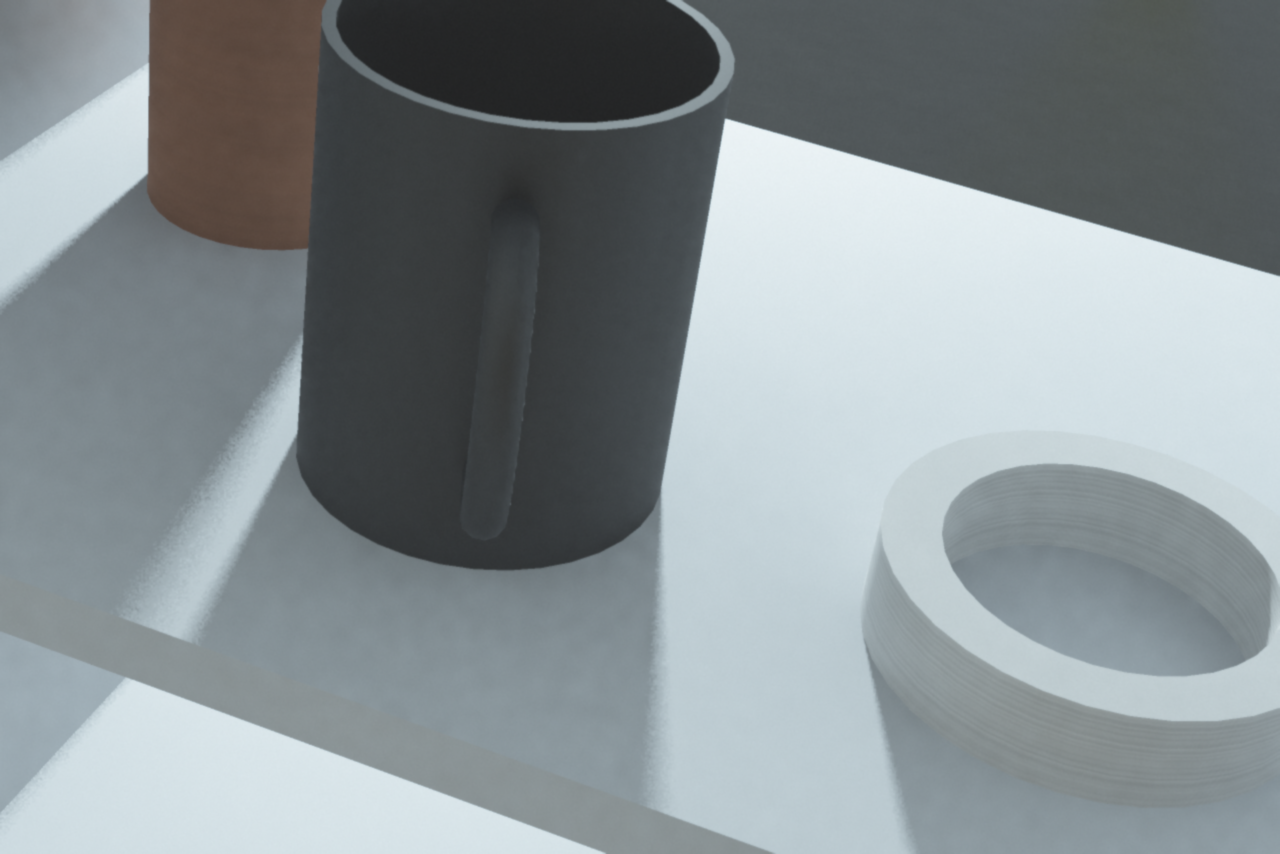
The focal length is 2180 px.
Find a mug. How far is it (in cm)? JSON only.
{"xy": [514, 203], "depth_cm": 43.2}
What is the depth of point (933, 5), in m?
3.18
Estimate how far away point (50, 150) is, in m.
0.62
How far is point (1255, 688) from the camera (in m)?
0.45
